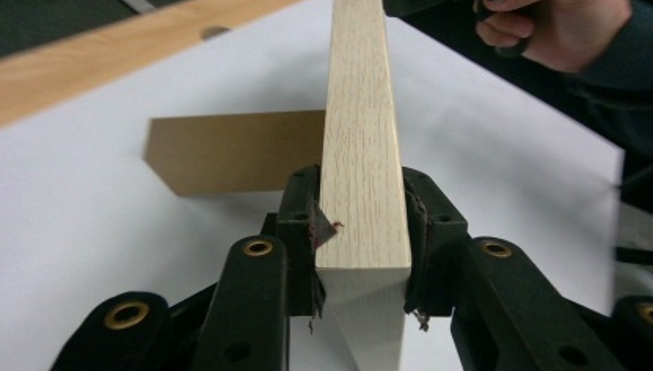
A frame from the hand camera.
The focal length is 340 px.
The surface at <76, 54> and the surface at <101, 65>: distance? That's roughly 29 mm.
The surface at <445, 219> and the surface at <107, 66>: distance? That's roughly 402 mm.
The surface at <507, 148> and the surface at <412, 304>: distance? That's roughly 406 mm.
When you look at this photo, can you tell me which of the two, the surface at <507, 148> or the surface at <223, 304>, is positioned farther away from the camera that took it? The surface at <507, 148>.
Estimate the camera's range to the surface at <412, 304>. About 83 mm from the camera.
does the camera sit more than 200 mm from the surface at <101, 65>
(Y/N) Y
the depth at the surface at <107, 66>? It's about 356 mm away.
